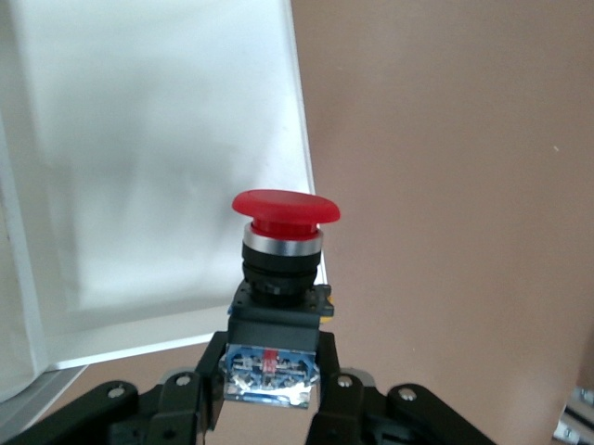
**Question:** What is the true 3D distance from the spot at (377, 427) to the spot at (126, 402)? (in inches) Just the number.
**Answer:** 2.9

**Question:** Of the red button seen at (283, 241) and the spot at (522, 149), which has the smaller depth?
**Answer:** red button seen at (283, 241)

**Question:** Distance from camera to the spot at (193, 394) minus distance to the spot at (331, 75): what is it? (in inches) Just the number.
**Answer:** -12.4

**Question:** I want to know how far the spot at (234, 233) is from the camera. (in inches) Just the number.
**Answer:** 11.3

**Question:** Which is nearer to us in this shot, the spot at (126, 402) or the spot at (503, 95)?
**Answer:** spot at (126, 402)

